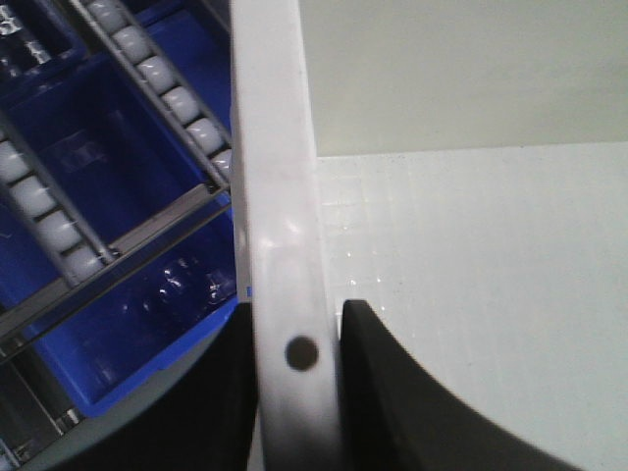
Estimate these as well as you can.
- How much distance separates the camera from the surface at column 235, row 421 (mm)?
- Roughly 74 mm from the viewpoint.
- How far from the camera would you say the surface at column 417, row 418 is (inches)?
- 2.8 in, roughly.
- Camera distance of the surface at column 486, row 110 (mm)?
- Estimated at 273 mm.
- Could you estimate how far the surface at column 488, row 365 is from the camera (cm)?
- About 30.7 cm.
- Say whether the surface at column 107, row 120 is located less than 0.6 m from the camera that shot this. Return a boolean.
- False
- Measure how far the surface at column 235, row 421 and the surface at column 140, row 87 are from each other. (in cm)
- Around 46.3 cm.
